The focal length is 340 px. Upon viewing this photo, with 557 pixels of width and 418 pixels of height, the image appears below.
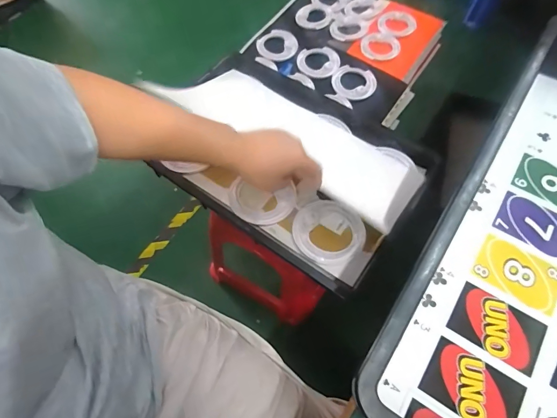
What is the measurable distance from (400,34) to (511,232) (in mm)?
1114

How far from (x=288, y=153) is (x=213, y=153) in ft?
0.334

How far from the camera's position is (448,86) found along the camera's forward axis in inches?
66.02

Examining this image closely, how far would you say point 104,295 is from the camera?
15.09 inches

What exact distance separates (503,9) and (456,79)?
0.318 metres

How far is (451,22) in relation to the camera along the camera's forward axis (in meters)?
1.743

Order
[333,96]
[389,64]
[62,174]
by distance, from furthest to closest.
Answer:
1. [389,64]
2. [333,96]
3. [62,174]

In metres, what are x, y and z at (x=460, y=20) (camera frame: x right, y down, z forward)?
(0.846, -0.878, 1.710)

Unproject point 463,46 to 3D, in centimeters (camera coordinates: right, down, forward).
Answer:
(86.0, -75.6, 170.2)

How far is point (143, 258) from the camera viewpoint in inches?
44.15

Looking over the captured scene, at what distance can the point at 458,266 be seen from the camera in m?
0.370

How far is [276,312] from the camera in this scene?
100.0 cm

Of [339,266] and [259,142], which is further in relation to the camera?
[339,266]

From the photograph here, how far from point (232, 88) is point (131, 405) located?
65.7 cm

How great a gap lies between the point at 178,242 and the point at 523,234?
99.9 cm

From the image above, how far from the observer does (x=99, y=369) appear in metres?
0.332

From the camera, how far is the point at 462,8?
1711 mm

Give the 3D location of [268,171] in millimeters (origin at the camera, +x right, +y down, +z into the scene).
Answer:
(-16, -50, 462)

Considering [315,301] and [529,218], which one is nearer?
[529,218]

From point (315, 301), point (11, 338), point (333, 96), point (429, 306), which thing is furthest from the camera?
point (333, 96)

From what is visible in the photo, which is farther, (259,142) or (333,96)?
(333,96)

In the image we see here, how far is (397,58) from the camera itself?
1228 millimetres

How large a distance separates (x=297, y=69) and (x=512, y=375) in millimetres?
1035
